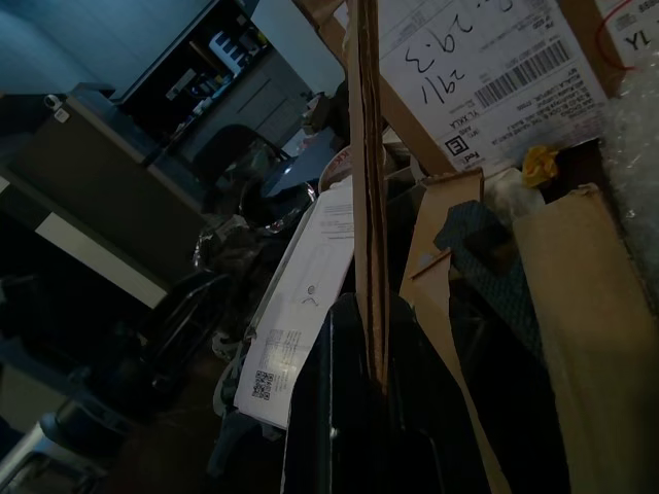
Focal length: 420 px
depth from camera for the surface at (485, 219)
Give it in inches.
It's about 9.1 in away.
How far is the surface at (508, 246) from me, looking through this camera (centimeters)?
It's roughly 22.7 cm from the lens.
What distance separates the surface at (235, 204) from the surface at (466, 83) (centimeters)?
Straight line: 31.4 cm.
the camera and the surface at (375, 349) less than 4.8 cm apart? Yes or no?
No.
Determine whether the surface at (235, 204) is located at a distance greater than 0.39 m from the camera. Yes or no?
Yes.
